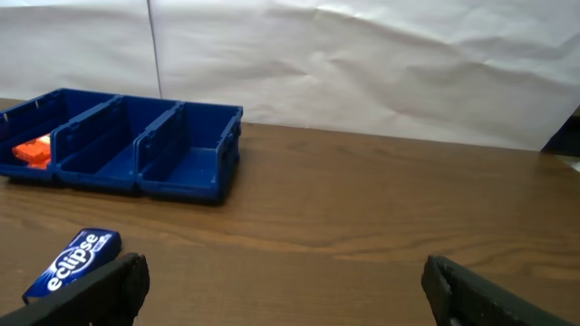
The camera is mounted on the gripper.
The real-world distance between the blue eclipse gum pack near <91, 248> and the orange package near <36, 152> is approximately 8 inches.
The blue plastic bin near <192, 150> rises 3 inches from the work surface.
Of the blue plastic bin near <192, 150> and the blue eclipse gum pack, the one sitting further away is the blue plastic bin.
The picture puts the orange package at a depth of 15 inches.
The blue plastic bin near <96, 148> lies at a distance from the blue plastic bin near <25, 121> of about 4 inches.
